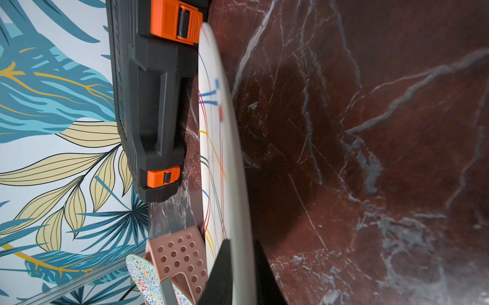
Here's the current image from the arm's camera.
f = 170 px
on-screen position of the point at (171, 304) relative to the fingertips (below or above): below
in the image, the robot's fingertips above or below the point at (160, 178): below
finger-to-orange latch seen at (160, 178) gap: 0.252 m
